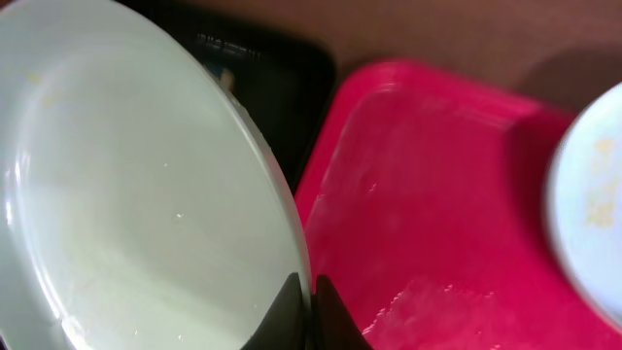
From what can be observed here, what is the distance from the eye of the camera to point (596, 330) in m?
0.21

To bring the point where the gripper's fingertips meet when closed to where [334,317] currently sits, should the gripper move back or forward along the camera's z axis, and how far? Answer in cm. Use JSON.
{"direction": "back", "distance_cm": 2.8}

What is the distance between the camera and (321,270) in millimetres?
222

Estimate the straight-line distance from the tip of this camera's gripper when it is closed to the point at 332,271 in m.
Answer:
0.13

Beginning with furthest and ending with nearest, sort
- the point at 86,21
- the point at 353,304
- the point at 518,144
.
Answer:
the point at 518,144, the point at 353,304, the point at 86,21

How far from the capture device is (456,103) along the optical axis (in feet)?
0.80

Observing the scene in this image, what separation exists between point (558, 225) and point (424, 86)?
13.5 centimetres

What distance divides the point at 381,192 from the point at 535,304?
0.13 meters

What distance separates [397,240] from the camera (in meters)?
0.23

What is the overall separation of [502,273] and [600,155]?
10.6 cm

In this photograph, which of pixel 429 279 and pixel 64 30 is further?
pixel 429 279

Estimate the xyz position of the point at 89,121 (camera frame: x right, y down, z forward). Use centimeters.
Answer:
(-7.9, -1.9, 11.2)

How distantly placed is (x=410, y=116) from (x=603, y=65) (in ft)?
0.54

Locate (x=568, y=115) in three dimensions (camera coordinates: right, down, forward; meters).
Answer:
(0.188, -0.042, 0.226)

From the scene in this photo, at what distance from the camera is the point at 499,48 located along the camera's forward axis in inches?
10.21

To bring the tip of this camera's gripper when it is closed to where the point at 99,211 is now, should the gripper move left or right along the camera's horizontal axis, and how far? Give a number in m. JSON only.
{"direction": "left", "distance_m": 0.082}

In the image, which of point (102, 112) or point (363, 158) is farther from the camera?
point (363, 158)

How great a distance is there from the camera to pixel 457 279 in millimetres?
217

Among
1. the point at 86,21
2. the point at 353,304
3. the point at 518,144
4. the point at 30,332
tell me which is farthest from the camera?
the point at 518,144

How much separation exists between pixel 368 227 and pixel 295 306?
163 mm

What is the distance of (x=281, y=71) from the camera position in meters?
0.25

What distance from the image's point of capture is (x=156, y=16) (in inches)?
10.10

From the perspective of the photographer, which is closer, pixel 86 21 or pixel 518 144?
pixel 86 21

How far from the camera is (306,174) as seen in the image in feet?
0.73

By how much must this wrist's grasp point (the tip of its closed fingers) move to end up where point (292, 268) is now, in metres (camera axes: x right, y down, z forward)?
(-0.005, -0.006, 0.002)

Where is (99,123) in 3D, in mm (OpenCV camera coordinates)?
(-74, -18, 111)

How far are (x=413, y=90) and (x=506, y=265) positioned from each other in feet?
0.47
